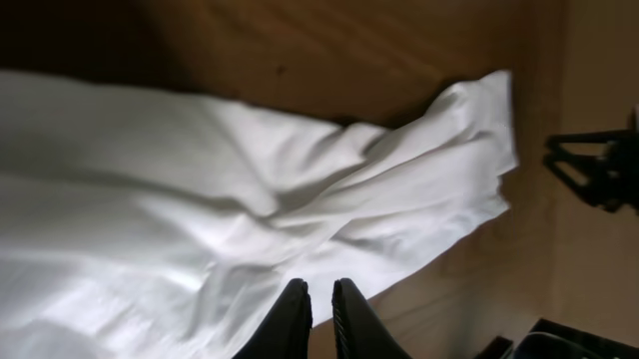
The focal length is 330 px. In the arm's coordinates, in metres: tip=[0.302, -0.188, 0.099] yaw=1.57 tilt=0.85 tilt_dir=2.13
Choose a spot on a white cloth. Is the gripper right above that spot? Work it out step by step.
White cloth: at (187, 198)
Where the gripper would land: (177, 233)
Gap right in the image ≈ 0.005 m
Gap up in the image ≈ 0.018 m
Image right, in the arm's axes = (cos(yaw), sin(yaw)) = (cos(1.57), sin(1.57)) = (0.001, 1.000)
Image up, in the arm's axes = (-sin(yaw), cos(yaw)) = (-1.000, 0.001)
Move = gap right × image right + gap up × image up = 0.005 × (0.001, 1.000) + 0.018 × (-1.000, 0.001) = (-0.018, 0.005) m
Goal = tip + move = (0.302, -0.188) + (-0.018, 0.005) = (0.284, -0.183) m
Distance to move = √((-0.018)² + 0.005²) = 0.019 m
Lined up (within 0.02 m)? 0.019 < 0.02, so yes
